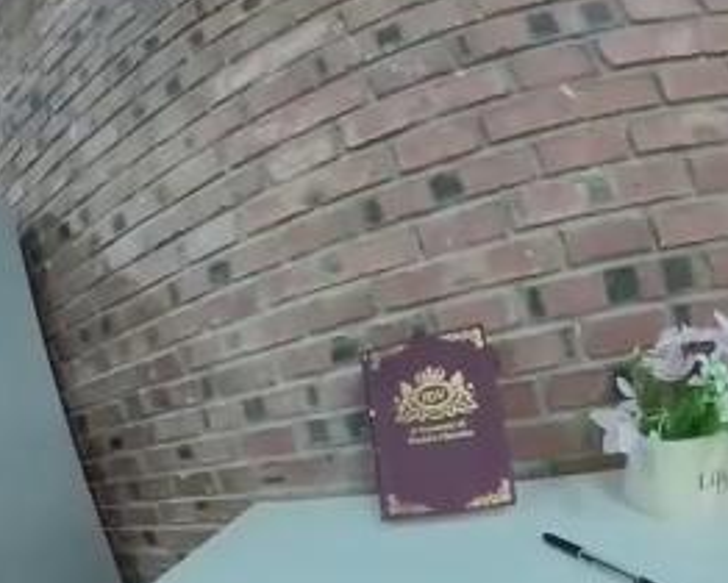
What distance is the spot at 309,559 from the camera at?
A. 81 centimetres B. 41 centimetres C. 21 centimetres
B
How far does the spot at 548,462 lie from the point of view of this shot?
A. 177 centimetres B. 322 centimetres C. 97 centimetres D. 53 centimetres
D
Distance of the spot at 376,351 from the lens?
A. 109 centimetres B. 55 centimetres
B
